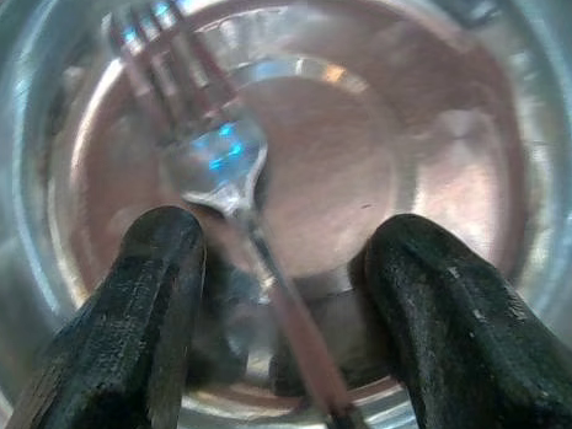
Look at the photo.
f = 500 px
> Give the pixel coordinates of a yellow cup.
yellow cup not visible
> From the camera's point of view, which is nearer: the surface at column 438, row 343 or the fork at column 225, row 181?
the surface at column 438, row 343
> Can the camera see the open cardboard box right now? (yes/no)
no
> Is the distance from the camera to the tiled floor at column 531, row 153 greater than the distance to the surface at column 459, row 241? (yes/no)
no tiled floor visible
